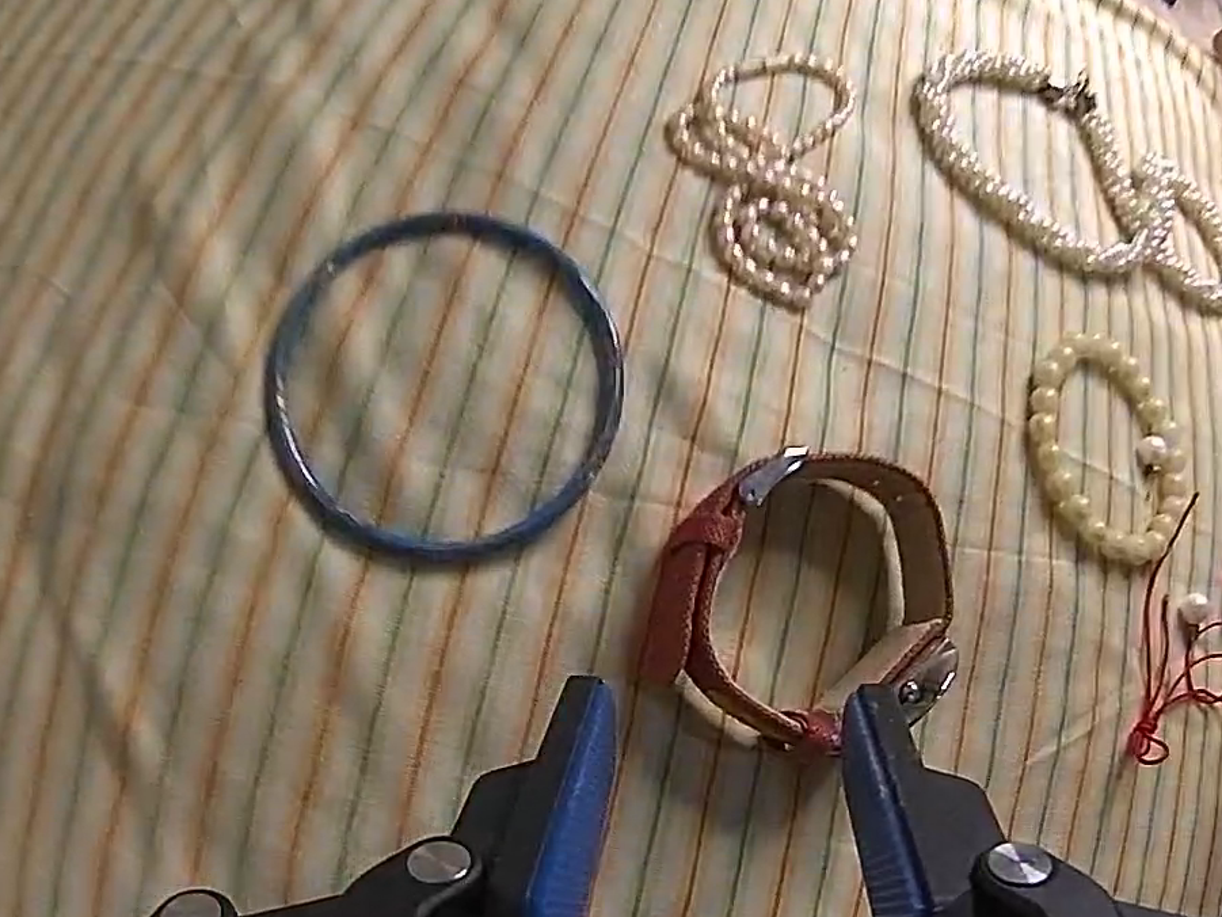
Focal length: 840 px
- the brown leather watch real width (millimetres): 59
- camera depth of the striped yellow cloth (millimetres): 118
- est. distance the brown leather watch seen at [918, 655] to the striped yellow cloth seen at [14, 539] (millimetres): 181
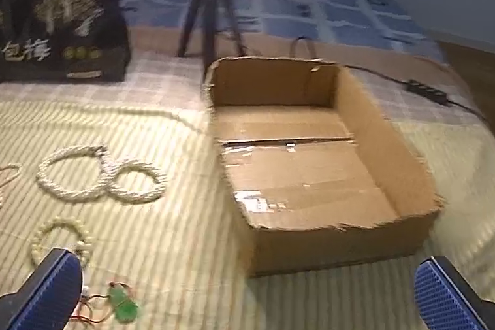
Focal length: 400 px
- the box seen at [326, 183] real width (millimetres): 180
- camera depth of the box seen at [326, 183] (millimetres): 397
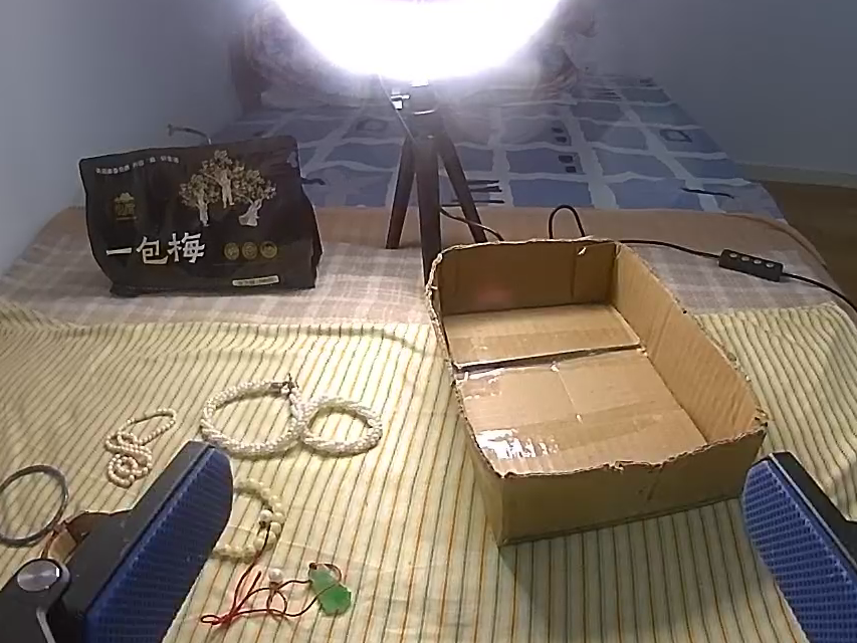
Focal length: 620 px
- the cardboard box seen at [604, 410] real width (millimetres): 185
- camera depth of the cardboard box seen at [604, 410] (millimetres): 426
